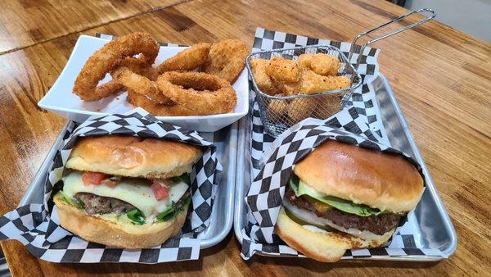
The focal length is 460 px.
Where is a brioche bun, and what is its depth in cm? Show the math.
Pixel: (115, 227)
Endpoints: (58, 217), (174, 235)
Apparent span = √((174 - 58)² + (235 - 217)²) = 117 px
Physical span ≈ 8.6 cm
Depth = focal length · physical span / apparent span = 460 · 8.6 / 117 = 33.8 cm
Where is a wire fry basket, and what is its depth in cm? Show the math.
Pixel: (321, 101)
Endpoints: (260, 115), (432, 11)
Apparent span = √((432 - 260)² + (115 - 11)²) = 201 px
Physical span ≈ 19.4 cm
Depth = focal length · physical span / apparent span = 460 · 19.4 / 201 = 44.4 cm
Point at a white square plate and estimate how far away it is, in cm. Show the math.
Pixel: (119, 102)
Endpoints: (54, 84), (247, 109)
Apparent span = √((247 - 54)² + (109 - 84)²) = 195 px
Physical span ≈ 18.5 cm
Depth = focal length · physical span / apparent span = 460 · 18.5 / 195 = 43.6 cm
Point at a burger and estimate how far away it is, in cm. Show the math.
Pixel: (125, 189)
Endpoints: (55, 202), (189, 179)
Apparent span = √((189 - 55)² + (202 - 179)²) = 136 px
Physical span ≈ 10.2 cm
Depth = focal length · physical span / apparent span = 460 · 10.2 / 136 = 34.5 cm
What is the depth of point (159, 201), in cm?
35.0
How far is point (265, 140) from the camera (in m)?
0.458
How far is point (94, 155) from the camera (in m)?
0.336
